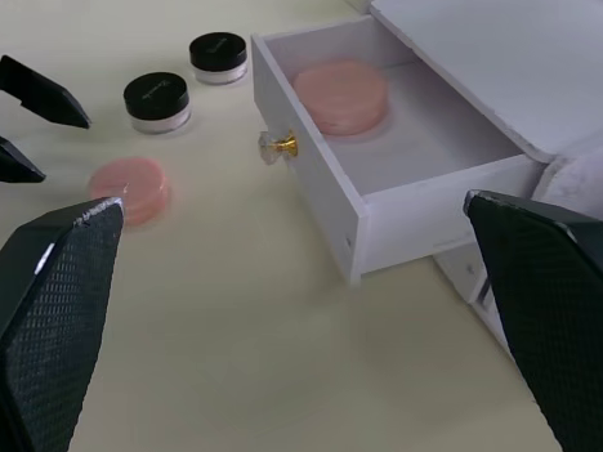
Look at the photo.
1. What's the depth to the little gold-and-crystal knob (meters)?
0.261 meters
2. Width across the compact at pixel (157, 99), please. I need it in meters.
0.051 meters
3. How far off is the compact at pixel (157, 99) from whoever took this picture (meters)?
0.409 meters
